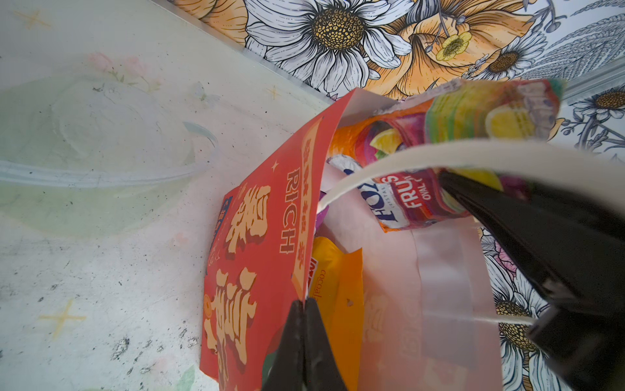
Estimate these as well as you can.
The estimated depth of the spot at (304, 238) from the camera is 4.2 inches.
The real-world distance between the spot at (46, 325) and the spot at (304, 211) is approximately 11.2 inches.
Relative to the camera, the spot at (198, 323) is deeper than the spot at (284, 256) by 6.2 inches.
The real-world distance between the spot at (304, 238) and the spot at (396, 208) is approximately 3.9 inches.
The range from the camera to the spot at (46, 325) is 8.1 inches.
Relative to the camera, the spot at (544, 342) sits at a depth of 4.1 inches.
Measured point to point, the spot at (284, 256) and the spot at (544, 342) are 5.1 inches apart.
